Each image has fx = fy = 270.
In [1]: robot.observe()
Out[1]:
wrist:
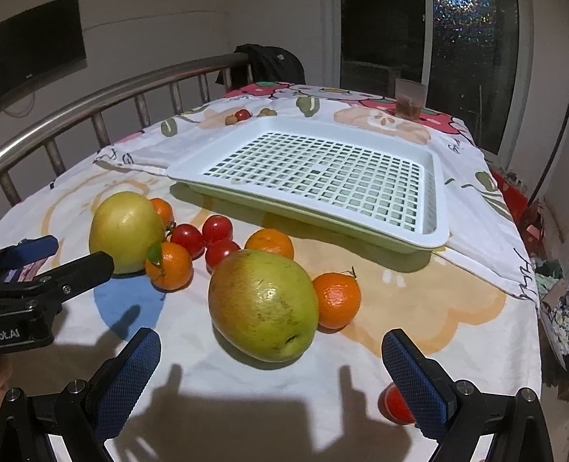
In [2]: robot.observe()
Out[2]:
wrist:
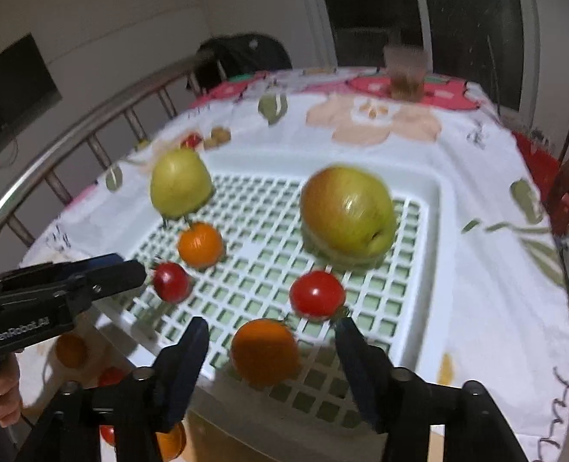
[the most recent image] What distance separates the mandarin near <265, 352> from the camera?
About 4.9 in.
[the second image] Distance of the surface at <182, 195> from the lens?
Roughly 9.9 in.
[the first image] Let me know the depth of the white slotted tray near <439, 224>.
I'd say 8.3 in.
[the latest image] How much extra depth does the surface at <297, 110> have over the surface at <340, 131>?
The gap is 2.8 in.
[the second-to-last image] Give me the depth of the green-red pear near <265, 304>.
Roughly 5.0 in from the viewpoint.
